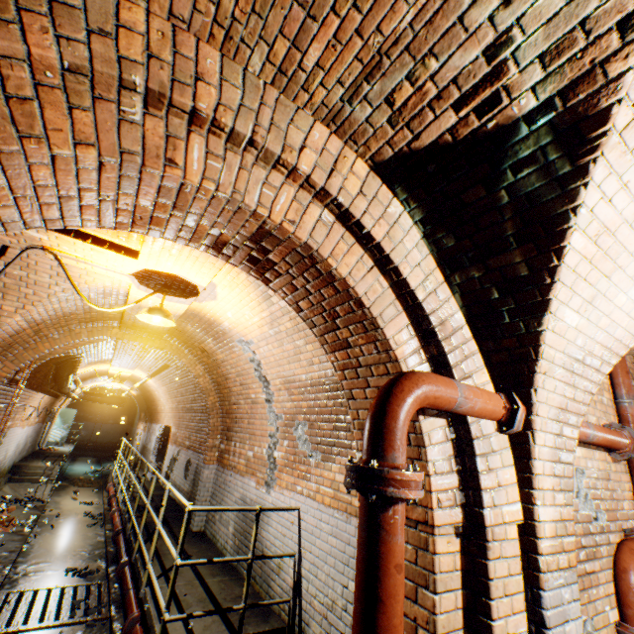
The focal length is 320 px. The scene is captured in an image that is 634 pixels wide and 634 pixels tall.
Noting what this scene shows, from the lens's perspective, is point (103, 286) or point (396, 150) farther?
point (103, 286)

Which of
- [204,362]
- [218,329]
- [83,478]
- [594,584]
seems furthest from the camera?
[83,478]

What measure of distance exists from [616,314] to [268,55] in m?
2.88

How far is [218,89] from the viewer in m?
1.58

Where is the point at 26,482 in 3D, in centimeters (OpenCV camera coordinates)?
(-1024, 584, 1116)

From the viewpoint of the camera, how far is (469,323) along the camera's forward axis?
2.30 m

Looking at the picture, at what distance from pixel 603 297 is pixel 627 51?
146 centimetres

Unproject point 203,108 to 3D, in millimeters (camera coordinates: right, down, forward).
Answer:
(-543, -999, 1519)

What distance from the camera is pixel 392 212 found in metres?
2.12

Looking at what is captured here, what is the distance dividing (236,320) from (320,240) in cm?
324

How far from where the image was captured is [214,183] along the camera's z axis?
63.8 inches

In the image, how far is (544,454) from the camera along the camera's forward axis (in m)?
2.18

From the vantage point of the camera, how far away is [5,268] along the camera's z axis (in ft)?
12.9

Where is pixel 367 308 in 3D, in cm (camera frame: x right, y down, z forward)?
(32, -5, 203)

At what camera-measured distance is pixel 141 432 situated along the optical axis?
19500mm

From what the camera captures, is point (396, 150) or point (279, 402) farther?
point (279, 402)

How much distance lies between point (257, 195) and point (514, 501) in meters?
2.52

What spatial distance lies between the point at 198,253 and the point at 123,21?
81.3 inches

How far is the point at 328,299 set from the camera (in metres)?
2.20

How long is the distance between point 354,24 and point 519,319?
1950 mm

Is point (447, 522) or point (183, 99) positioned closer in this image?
point (183, 99)

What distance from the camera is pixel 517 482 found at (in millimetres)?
2152

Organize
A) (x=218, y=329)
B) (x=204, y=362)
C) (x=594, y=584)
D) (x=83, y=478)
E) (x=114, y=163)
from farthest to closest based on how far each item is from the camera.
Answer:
(x=83, y=478)
(x=204, y=362)
(x=218, y=329)
(x=594, y=584)
(x=114, y=163)
